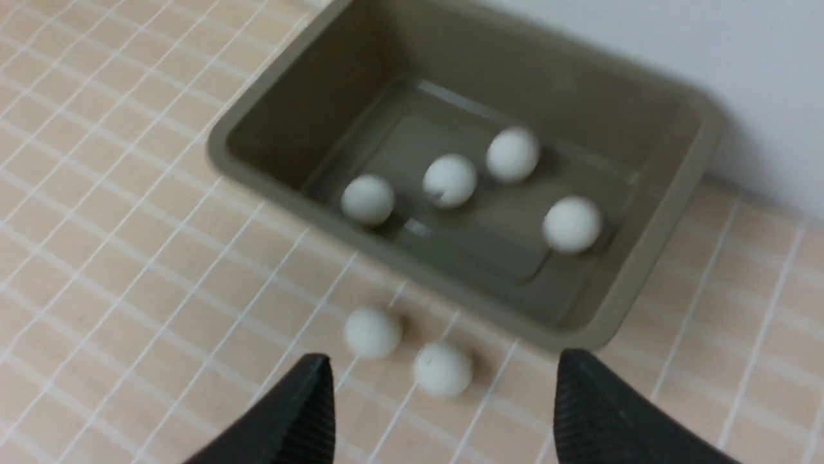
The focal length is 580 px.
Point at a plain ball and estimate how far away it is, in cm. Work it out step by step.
Location: (573, 216)
Edges: (543, 224), (601, 224)
Span in the image = 601 - 543 = 58 px
Physical span: about 4.1 cm
Distance from the camera = focal length * physical span / span in the image = 580 * 4.1 / 58 = 41.0 cm
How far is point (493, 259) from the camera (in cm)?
45.0
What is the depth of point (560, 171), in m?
0.482
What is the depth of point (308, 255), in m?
0.468
